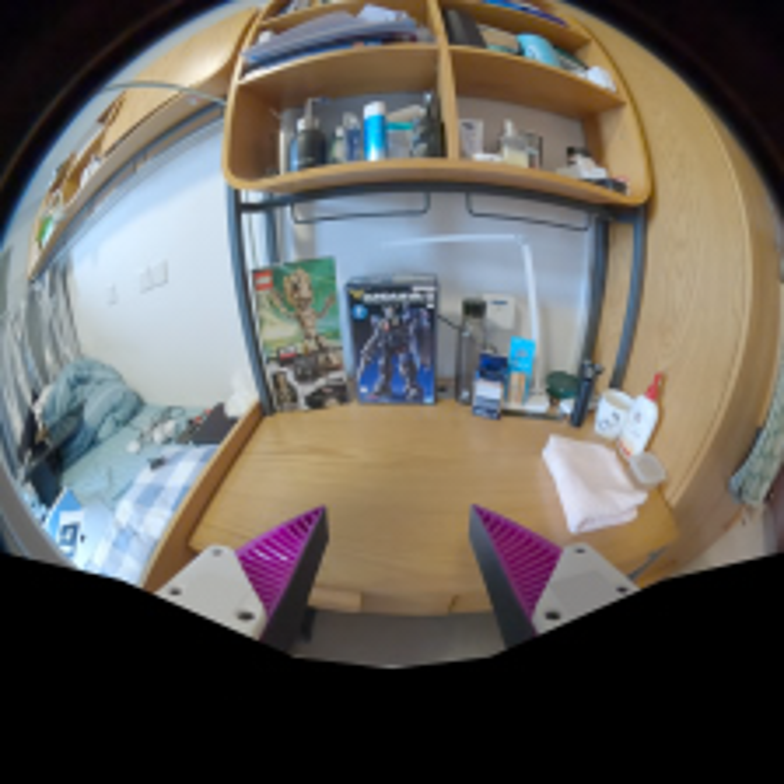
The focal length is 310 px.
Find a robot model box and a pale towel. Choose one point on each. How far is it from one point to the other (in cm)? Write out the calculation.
Robot model box: at (393, 320), depth ~ 64.5 cm
Pale towel: at (593, 484), depth ~ 42.7 cm
Difference across the image ~ 46.5 cm
Depth difference = 64.5 - 42.7 = 21.8 cm
Total distance = sqrt(difference across the image**2 + depth difference**2) = sqrt(46.5**2 + 21.8**2) = 51.4 cm
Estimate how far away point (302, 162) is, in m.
0.425
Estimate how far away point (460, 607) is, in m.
0.401
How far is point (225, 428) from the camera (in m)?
0.862
